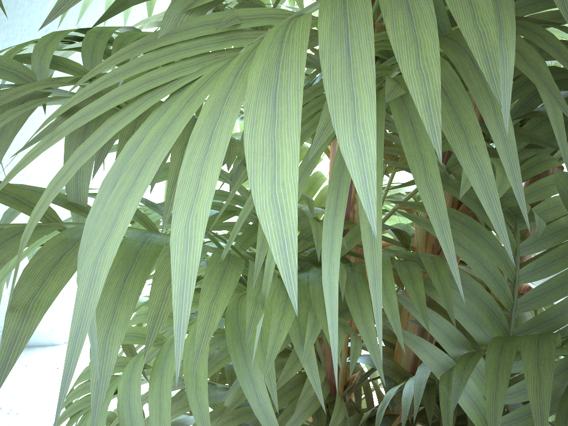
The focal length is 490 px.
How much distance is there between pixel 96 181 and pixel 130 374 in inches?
52.9

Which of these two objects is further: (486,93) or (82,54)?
(82,54)

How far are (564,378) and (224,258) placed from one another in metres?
0.24

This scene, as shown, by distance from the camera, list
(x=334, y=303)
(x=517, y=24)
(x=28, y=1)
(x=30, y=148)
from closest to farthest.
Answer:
1. (x=334, y=303)
2. (x=517, y=24)
3. (x=28, y=1)
4. (x=30, y=148)

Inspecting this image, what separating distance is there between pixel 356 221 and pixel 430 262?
3.4 inches

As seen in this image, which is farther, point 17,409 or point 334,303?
point 17,409

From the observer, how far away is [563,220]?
0.33m

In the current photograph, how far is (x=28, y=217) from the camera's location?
151cm

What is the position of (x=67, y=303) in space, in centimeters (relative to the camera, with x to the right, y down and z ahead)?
(-84, 35, 191)

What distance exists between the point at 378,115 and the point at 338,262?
7 cm

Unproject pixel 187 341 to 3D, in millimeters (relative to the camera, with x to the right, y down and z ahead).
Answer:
(-49, 66, 251)

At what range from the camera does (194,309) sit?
0.42 m

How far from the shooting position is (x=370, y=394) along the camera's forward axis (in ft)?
1.47

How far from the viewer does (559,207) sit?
34 centimetres

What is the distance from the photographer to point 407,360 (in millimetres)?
399

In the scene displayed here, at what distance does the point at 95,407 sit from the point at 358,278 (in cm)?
16

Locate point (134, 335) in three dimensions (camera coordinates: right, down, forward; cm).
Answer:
(-9, 7, 29)

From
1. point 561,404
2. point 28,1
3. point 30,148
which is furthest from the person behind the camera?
point 30,148

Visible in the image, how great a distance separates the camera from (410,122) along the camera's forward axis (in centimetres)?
20

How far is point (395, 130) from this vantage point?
347mm

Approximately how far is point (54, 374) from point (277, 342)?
1936 mm

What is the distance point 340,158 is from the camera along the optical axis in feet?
0.69

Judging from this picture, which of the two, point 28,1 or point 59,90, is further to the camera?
point 28,1
